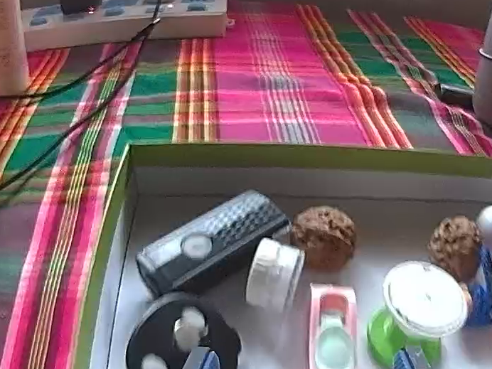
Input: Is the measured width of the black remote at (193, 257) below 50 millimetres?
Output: Yes
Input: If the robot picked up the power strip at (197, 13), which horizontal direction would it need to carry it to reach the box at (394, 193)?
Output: Right
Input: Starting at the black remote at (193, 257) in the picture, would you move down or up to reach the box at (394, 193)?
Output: Up
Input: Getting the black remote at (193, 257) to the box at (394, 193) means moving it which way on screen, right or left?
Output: Right
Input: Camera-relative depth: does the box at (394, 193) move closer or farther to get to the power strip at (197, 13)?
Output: Farther
